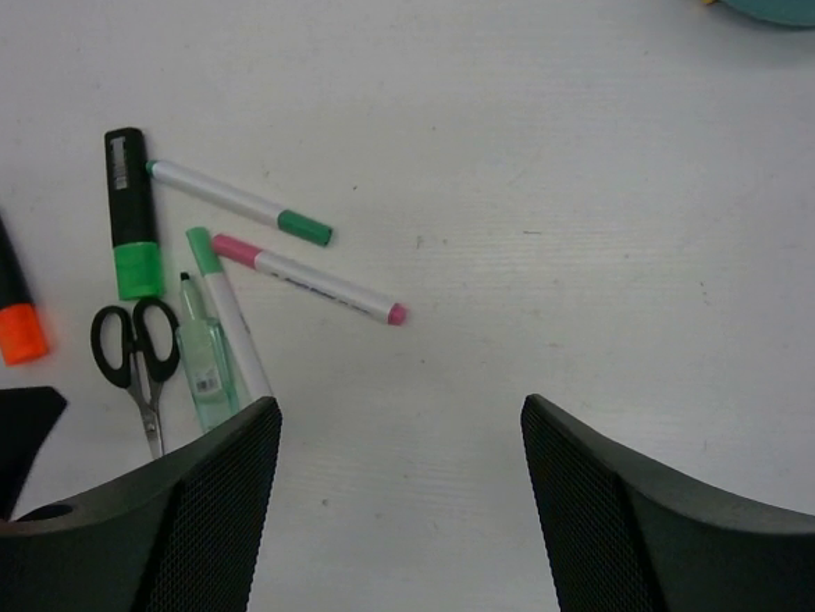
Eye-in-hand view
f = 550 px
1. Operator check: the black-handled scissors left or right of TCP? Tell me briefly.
The black-handled scissors? left.
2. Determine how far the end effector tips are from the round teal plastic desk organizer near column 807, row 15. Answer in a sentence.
The fingertips are 28.1 centimetres from the round teal plastic desk organizer.
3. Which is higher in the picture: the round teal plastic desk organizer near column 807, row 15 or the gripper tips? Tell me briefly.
In the picture, the round teal plastic desk organizer near column 807, row 15 appears higher than the gripper tips.
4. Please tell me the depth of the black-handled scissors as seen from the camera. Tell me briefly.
It's roughly 33.2 centimetres from the lens.
